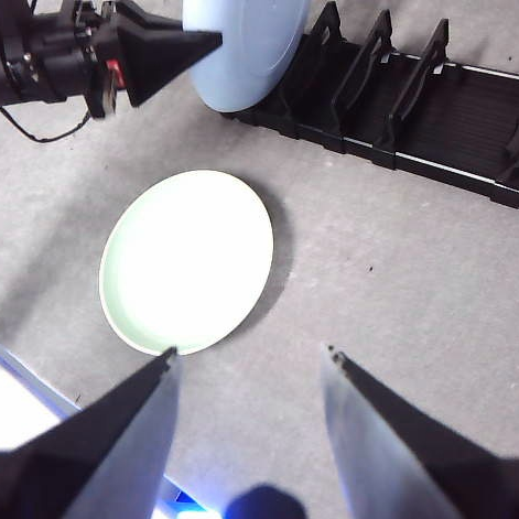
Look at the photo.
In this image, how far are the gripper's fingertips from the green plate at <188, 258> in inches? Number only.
16.0
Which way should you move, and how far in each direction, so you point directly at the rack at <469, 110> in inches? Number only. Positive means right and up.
7.7, 1.4
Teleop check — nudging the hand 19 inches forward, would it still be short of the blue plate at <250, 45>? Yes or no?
No.
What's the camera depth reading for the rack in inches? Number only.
18.1
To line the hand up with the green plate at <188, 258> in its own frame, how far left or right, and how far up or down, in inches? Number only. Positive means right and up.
-2.9, -4.5
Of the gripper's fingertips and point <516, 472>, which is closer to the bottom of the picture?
Point <516, 472>.
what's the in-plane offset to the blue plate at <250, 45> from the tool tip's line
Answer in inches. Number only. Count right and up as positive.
-0.2, 3.6
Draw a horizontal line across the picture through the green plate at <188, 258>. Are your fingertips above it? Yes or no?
No.
